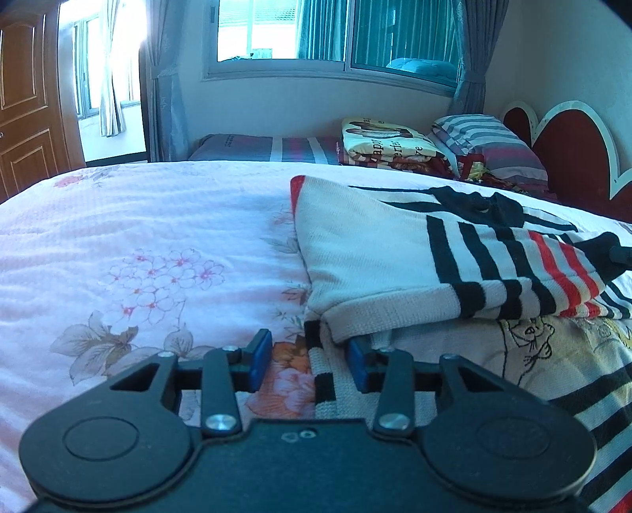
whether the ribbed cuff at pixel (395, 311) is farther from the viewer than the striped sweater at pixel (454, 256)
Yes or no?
No
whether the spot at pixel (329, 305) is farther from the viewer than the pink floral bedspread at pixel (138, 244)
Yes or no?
No
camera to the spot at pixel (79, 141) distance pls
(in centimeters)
About 155.3cm
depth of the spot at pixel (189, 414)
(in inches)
About 4.6in
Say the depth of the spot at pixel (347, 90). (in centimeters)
About 148.0cm
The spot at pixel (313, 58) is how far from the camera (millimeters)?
About 1484mm
